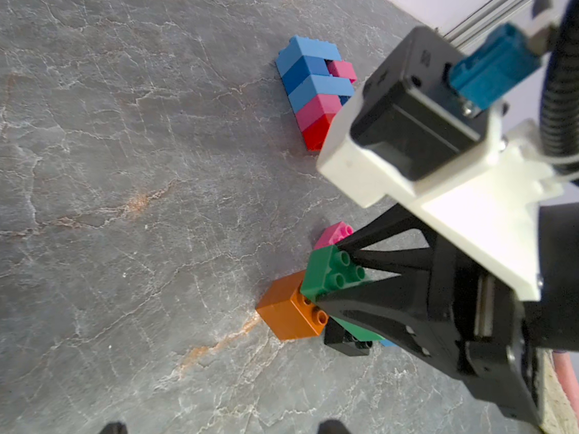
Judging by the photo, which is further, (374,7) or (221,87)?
(374,7)

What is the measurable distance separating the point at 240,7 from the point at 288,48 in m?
0.07

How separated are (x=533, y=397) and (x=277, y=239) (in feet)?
0.58

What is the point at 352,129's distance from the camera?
0.403 feet

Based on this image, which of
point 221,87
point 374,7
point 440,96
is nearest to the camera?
point 440,96

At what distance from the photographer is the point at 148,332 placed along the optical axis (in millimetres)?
193

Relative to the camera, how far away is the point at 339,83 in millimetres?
375

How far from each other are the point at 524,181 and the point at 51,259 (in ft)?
0.70

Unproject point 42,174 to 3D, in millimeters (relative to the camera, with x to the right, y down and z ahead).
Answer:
(-144, -24, 179)

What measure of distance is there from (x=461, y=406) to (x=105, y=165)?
1.352ft

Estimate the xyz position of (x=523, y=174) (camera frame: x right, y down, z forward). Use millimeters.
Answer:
(75, -12, 135)

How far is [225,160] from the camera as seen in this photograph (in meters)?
0.28

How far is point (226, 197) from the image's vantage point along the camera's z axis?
0.27m

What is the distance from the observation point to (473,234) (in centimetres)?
13.6

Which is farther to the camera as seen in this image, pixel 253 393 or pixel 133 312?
pixel 253 393

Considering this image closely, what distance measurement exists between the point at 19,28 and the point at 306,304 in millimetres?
248

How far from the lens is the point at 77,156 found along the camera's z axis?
19.7cm

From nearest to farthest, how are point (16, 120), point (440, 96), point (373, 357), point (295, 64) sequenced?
point (440, 96)
point (16, 120)
point (373, 357)
point (295, 64)

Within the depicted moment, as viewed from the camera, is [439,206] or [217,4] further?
[217,4]

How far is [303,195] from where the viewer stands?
33.3 centimetres

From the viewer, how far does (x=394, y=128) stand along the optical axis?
118mm

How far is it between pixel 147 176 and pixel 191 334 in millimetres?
105

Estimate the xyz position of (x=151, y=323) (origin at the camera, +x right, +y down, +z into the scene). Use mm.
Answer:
(-84, 61, 196)
